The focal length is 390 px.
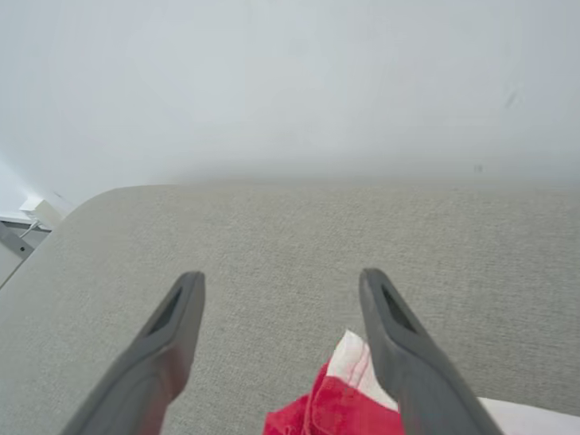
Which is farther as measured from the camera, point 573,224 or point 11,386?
point 11,386

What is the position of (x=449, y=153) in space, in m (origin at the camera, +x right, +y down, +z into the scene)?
(0.197, -0.078, 0.493)

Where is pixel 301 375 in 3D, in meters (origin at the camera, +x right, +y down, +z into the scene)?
(0.007, 0.107, 0.253)

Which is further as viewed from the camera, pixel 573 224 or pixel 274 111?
pixel 274 111

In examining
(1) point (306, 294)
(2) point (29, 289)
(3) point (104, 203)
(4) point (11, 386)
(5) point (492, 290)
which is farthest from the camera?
(3) point (104, 203)

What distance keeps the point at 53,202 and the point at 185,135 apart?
617mm

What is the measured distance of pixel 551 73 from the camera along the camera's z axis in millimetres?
388

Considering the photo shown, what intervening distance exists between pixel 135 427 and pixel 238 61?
1.683 ft

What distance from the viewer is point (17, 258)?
44.55 inches

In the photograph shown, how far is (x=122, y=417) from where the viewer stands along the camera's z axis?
0.06m

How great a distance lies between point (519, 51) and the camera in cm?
38.6

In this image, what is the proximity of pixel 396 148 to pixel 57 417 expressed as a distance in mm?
471

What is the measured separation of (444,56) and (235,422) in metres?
0.40

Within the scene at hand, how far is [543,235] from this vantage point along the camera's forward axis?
27.7cm

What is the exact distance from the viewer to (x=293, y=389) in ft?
0.81

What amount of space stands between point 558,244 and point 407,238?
10.5cm

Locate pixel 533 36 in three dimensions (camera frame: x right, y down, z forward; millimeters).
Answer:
(224, -166, 373)

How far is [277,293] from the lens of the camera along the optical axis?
0.32m

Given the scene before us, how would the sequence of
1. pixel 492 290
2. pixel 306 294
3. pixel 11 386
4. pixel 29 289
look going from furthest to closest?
pixel 29 289 > pixel 11 386 > pixel 306 294 > pixel 492 290

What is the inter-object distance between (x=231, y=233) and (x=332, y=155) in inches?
9.06

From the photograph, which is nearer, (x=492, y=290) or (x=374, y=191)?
(x=492, y=290)

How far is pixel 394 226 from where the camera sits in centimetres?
33.4

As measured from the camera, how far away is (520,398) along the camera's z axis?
19.8cm
